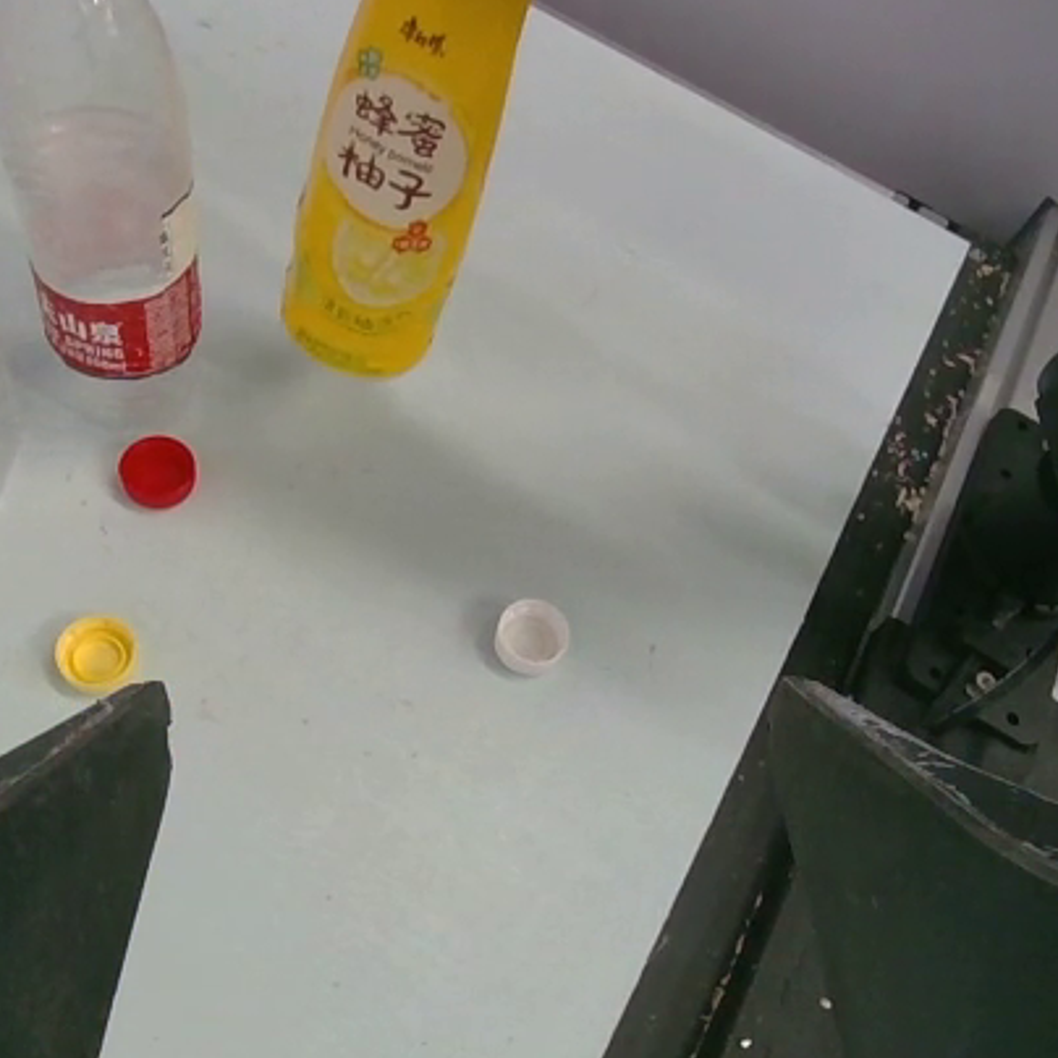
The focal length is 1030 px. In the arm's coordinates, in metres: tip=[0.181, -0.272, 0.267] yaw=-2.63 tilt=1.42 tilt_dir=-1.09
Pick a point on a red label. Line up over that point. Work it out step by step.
Red label: at (121, 339)
Spot straight below the gripper: (348, 995)
Gap right in the image ≈ -0.109 m
Gap up in the image ≈ 0.230 m
Image right, in the arm's axes = (cos(yaw), sin(yaw)) = (cos(-2.63), sin(-2.63)) = (-0.872, -0.490)
Image up, in the arm's axes = (-sin(yaw), cos(yaw)) = (0.490, -0.872)
Move = gap right · image right + gap up · image up = -0.109 · (-0.872, -0.490) + 0.230 · (0.490, -0.872) = (0.208, -0.147) m
Goal = tip + move = (0.181, -0.272) + (0.208, -0.147) = (0.389, -0.419) m
Length of the move = √(0.208² + (-0.147)²) = 0.255 m
Lined up before moving (within 0.02 m)? 0.255 ≥ 0.02, so no
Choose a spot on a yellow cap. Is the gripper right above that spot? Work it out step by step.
Yellow cap: at (98, 642)
Spot straight below the gripper: (348, 995)
Gap right in the image ≈ -0.109 m
Gap up in the image ≈ 0.129 m
Image right, in the arm's axes = (cos(yaw), sin(yaw)) = (cos(-2.63), sin(-2.63)) = (-0.872, -0.490)
Image up, in the arm's axes = (-sin(yaw), cos(yaw)) = (0.490, -0.872)
Move = gap right · image right + gap up · image up = -0.109 · (-0.872, -0.490) + 0.129 · (0.490, -0.872) = (0.158, -0.059) m
Goal = tip + move = (0.181, -0.272) + (0.158, -0.059) = (0.339, -0.331) m
Length of the move = √(0.158² + (-0.059)²) = 0.169 m
Lined up (within 0.02 m)? 0.169 ≥ 0.02, so no
